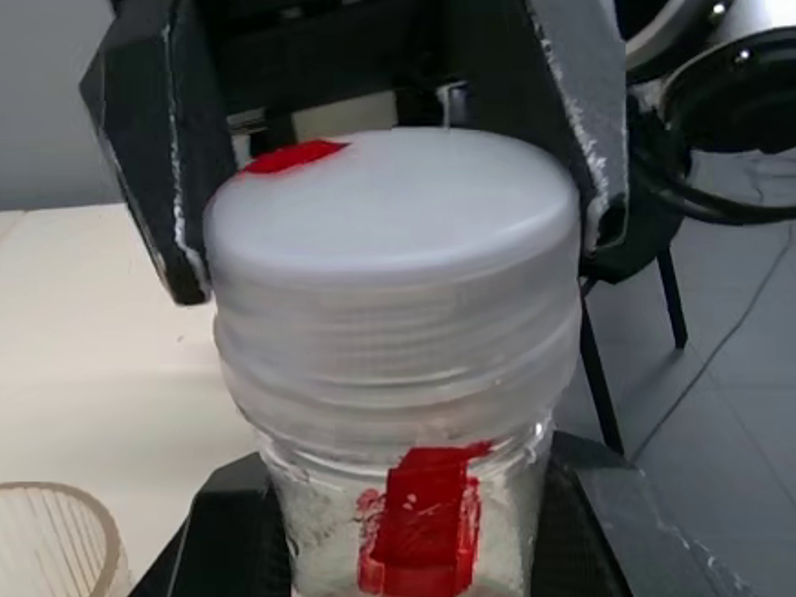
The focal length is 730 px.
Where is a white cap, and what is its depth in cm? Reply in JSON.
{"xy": [396, 266], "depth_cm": 5.7}
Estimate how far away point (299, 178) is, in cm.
7.4
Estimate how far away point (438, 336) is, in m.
0.06
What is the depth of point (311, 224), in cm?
6.7
